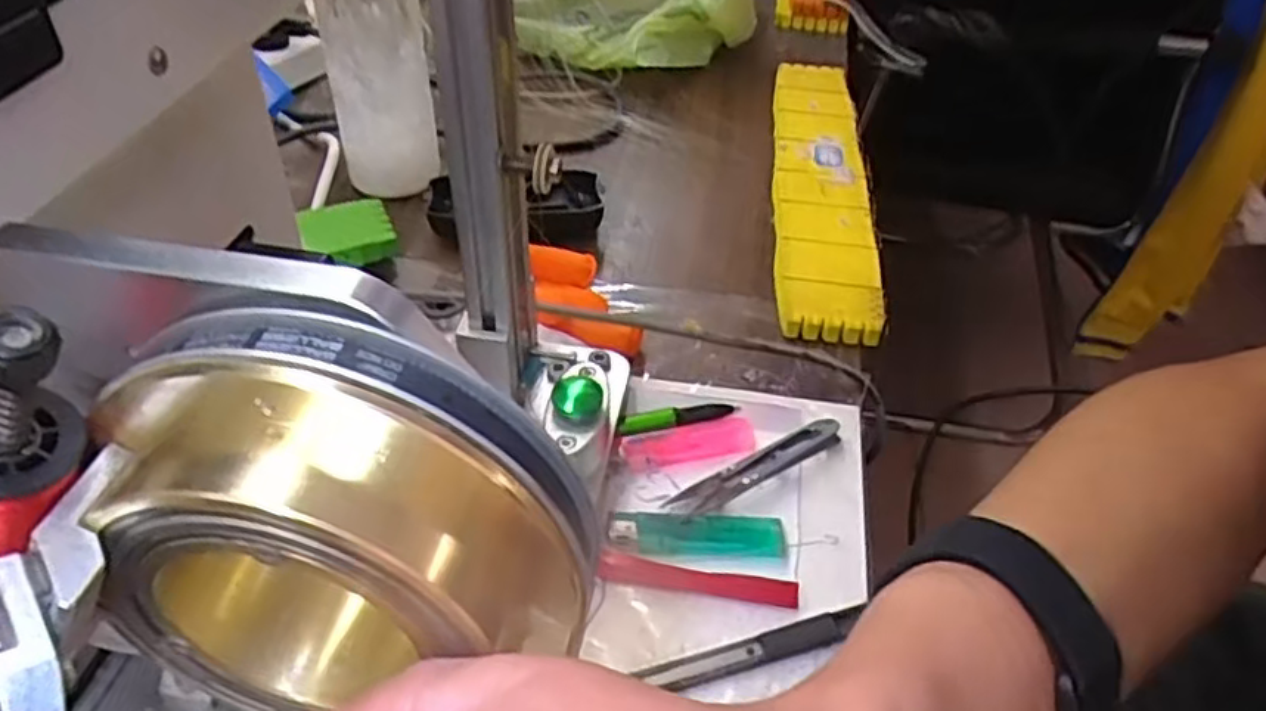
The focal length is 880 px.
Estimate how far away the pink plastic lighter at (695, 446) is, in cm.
43.4
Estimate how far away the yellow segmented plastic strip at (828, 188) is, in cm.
63.0
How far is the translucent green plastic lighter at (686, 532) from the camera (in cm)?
39.5
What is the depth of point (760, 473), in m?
0.420
